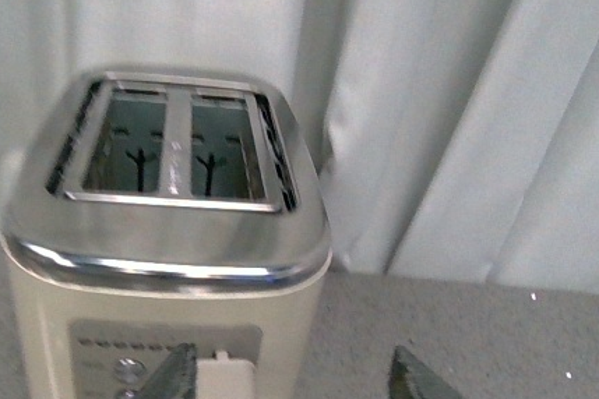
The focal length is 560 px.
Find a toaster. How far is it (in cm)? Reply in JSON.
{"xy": [164, 223], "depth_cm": 24.0}
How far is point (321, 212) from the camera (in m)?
0.273
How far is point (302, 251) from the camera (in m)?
0.241
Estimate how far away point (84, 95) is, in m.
0.353
